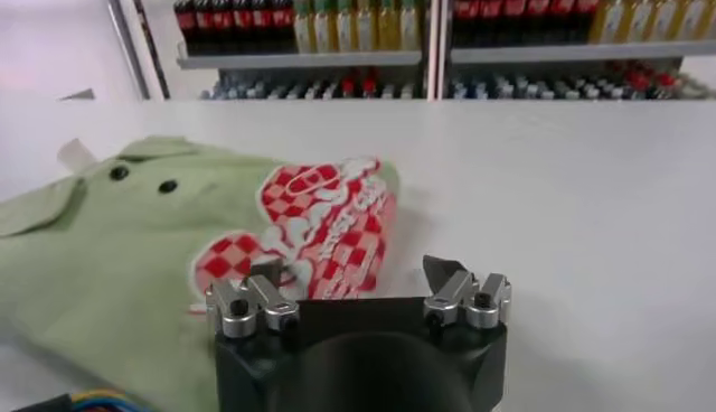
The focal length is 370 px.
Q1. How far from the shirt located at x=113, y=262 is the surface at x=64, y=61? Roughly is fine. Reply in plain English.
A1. ~2.4 meters

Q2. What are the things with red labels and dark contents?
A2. Bottles of a dark drink

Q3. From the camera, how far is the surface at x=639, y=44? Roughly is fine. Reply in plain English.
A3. I'd estimate 1.1 meters.

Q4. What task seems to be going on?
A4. The gripper seems to be about to handle or fold a piece of clothing.

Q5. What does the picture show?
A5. A robot gripper is over a white surface with a light green garment with a red and white design on it, and shelves of bottles stand in the background.

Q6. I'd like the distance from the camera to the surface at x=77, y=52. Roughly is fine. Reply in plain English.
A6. It's 2.0 meters away.

